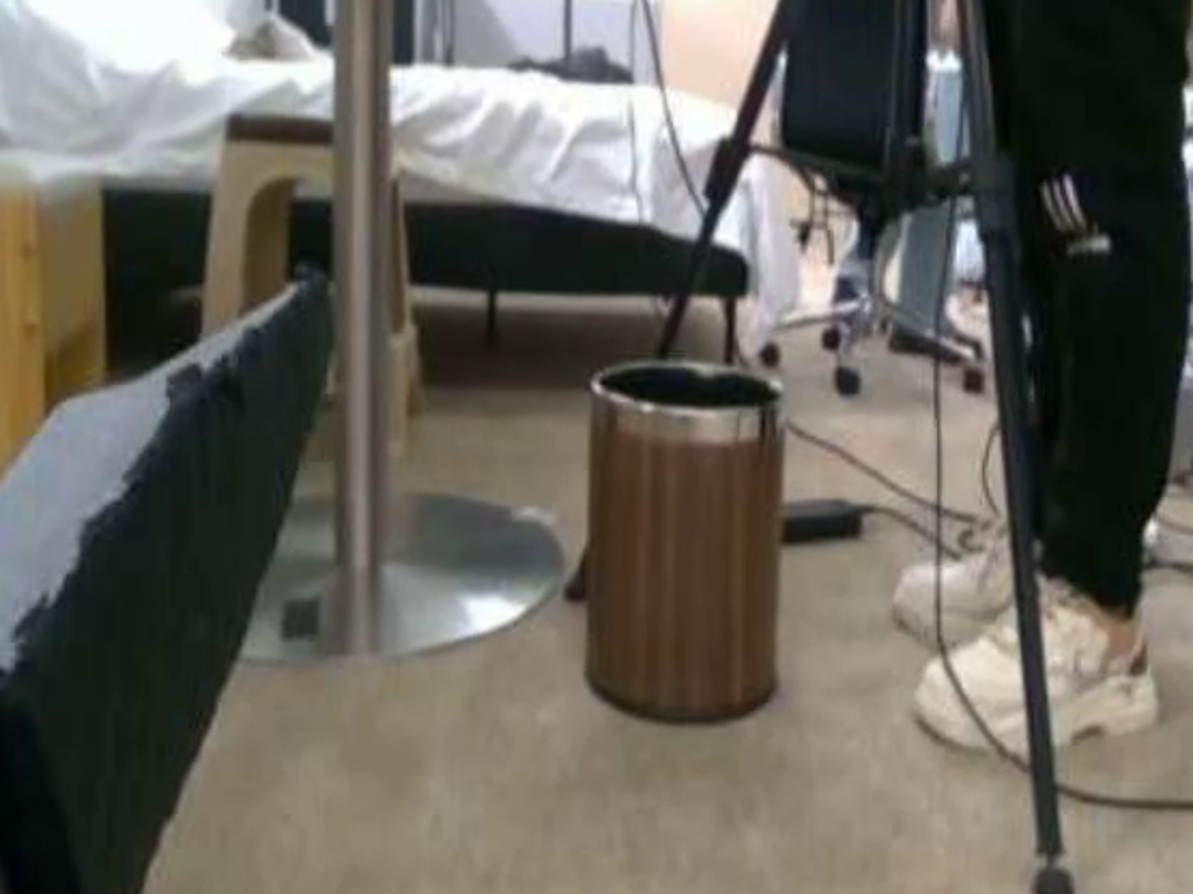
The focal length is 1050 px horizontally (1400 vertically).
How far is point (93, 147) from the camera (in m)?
2.281
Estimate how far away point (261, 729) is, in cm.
102.3
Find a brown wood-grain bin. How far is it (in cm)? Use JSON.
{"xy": [686, 534], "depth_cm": 106.7}
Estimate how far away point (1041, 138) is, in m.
1.073
